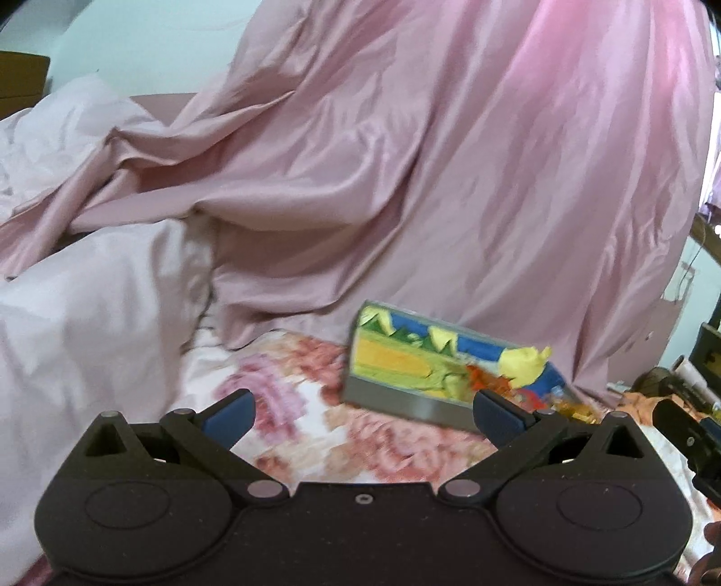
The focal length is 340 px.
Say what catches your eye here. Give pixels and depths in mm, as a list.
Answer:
- grey tray (406,404): 340 mm

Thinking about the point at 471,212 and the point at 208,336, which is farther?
the point at 471,212

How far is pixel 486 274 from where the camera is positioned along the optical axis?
1.932 feet

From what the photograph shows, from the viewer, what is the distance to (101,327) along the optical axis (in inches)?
7.67

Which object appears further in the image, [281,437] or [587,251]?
[587,251]

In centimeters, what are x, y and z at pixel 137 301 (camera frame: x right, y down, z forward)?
(-18.9, -0.7, 23.6)

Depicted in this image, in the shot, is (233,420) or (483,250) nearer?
(233,420)

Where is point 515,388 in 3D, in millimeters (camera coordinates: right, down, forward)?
(246, 127, 500)

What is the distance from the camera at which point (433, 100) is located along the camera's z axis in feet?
1.591

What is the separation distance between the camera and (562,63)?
451 millimetres

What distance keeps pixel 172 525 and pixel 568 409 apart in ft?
1.475

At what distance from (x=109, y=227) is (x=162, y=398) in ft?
0.558

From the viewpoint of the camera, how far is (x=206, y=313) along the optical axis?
1.419 ft

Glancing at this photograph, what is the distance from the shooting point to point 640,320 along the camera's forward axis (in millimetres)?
625

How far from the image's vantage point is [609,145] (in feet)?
1.499

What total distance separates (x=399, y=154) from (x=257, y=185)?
252 mm

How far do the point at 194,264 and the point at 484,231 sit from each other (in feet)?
1.593

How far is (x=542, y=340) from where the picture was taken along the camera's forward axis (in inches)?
27.00
